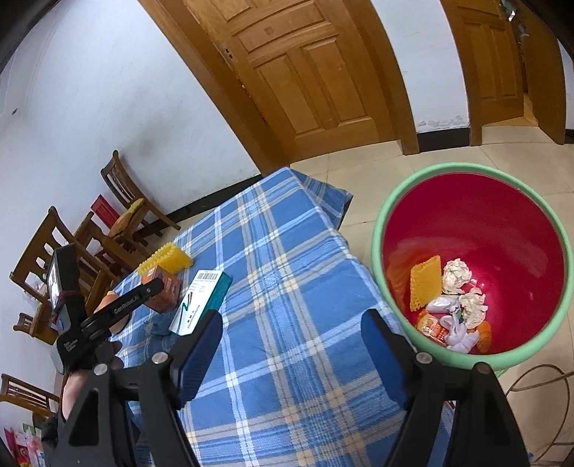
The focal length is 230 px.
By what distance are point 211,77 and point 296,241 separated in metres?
1.199

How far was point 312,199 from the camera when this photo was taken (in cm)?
30.0

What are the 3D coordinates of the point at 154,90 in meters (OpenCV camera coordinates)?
(-0.814, -0.909, 1.031)

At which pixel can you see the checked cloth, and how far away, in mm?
(290,291), 212 mm

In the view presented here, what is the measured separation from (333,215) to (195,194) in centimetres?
150.9

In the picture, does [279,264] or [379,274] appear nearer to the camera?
[379,274]

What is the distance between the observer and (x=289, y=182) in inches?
13.90

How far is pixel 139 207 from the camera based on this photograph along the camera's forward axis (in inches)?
59.76

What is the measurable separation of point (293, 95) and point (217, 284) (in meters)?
1.351

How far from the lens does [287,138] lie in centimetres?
146.7

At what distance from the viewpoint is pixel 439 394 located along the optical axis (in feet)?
0.151

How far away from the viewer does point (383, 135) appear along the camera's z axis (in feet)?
4.194

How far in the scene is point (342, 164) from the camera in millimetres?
1336

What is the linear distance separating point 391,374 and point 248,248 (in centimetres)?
24.0

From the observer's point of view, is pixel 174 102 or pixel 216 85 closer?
pixel 216 85

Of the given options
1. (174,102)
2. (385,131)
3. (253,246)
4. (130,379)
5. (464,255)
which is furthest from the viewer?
(385,131)

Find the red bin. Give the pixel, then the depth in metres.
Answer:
(472,263), 0.318 metres

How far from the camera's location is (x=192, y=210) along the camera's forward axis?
1.829 metres

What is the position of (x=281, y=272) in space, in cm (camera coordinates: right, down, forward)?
(-0.6, 4.0, 23.3)
